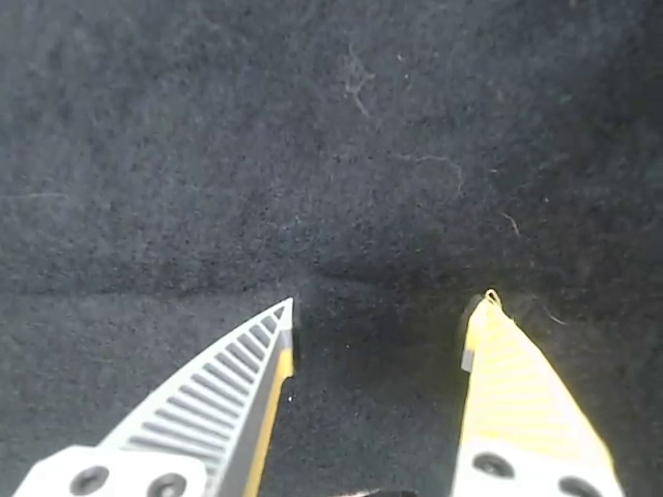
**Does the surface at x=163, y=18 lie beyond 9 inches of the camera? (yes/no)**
No

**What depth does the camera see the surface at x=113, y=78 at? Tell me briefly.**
I'd say 4.6 inches.

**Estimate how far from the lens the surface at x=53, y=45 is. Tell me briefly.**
4.5 inches.

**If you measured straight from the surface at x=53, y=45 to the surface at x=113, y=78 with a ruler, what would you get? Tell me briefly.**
I get 0.6 inches.

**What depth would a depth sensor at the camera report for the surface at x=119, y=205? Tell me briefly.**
5.0 inches or so.

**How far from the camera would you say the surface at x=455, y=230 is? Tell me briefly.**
Depth: 4.8 inches.

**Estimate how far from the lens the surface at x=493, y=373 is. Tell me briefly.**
The surface at x=493, y=373 sits about 3.9 inches away.

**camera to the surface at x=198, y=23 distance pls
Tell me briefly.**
Maybe 4.4 inches.

